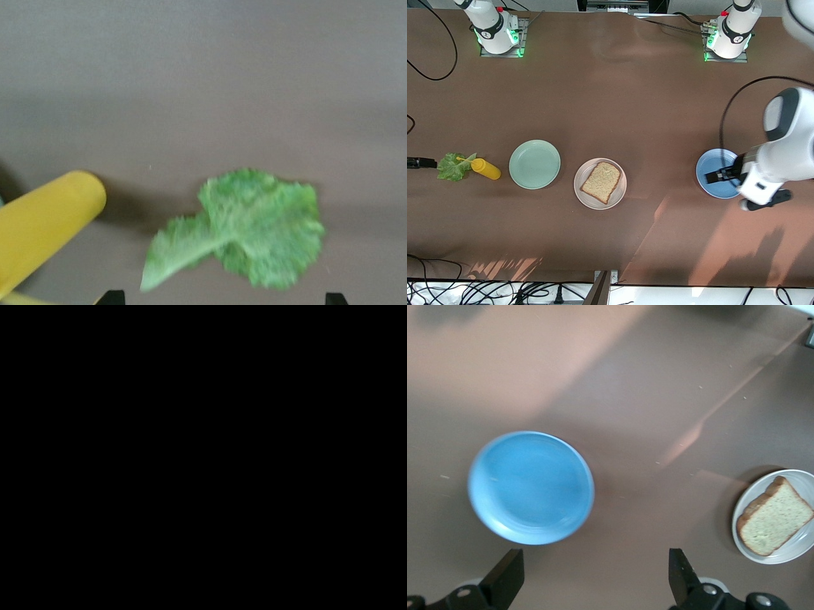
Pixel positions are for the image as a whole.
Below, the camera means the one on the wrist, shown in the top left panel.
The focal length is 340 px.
From the fingertips, how far forward (along the gripper axis) is the leaf at pixel (247, 232)?
=> 14.0 centimeters
What's the horizontal offset of the leaf at pixel (247, 232) from the tool tip in this view?
=> right: 0.9 centimeters
